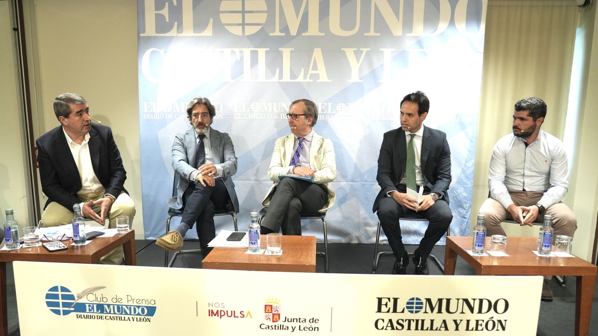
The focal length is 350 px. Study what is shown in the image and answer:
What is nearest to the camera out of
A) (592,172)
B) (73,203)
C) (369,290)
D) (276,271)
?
(369,290)

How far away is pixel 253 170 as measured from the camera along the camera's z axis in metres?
3.59

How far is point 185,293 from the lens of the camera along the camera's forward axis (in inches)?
44.0

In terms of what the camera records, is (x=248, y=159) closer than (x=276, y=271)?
No

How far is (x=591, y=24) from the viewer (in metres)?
3.22

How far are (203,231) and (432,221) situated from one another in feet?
5.92

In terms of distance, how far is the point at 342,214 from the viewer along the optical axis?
359 cm

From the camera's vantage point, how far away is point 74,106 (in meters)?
2.62

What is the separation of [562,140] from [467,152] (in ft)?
3.28

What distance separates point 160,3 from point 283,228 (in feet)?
8.06

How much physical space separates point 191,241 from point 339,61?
2330mm

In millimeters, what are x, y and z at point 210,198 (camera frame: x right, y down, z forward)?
(-731, 255, 2926)

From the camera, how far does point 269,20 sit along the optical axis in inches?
133

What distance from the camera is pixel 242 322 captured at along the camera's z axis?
3.67 feet

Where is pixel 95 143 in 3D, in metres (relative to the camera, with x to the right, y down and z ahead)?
(-1.59, -0.19, 2.76)

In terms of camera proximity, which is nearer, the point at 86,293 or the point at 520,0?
the point at 86,293

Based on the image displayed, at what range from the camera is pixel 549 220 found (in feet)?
6.52

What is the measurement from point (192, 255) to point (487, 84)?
3.30 m

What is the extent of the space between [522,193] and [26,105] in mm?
4701

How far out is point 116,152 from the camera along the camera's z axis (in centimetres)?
290

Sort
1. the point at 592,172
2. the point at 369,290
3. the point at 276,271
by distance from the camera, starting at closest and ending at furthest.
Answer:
1. the point at 369,290
2. the point at 276,271
3. the point at 592,172

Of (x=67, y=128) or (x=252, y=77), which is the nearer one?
(x=67, y=128)

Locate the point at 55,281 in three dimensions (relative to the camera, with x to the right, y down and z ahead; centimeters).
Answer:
(-79, 37, 114)
